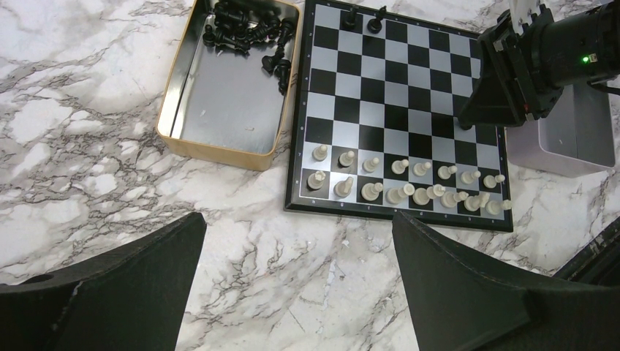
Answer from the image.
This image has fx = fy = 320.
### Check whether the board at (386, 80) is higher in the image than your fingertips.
Yes

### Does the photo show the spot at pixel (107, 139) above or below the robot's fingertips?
Above

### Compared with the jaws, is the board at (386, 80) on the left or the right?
Right

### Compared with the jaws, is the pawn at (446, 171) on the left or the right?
Right

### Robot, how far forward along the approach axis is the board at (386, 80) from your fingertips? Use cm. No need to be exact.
Approx. 27 centimeters

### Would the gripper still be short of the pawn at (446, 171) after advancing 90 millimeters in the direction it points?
Yes

